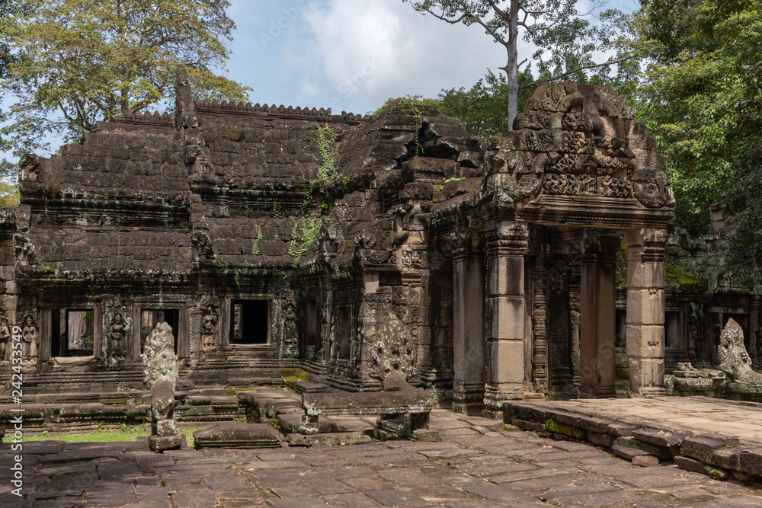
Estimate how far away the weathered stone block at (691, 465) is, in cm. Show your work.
Edge pixels: (673, 459), (704, 468)
Actual span ≈ 35.6 cm
Span in pixels = √((704 - 673)² + (468 - 459)²) = 32 px
Focal length ≈ 730 px
Distance from the camera = focal length × actual span / span in pixels = 730 × 35.6 / 32 = 812.1 cm
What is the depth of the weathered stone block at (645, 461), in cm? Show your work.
Edge pixels: (631, 461), (659, 460)
Actual span ≈ 32.0 cm
Span in pixels = √((659 - 631)² + (461 - 460)²) = 28 px
Distance from the camera = focal length × actual span / span in pixels = 730 × 32.0 / 28 = 834.3 cm
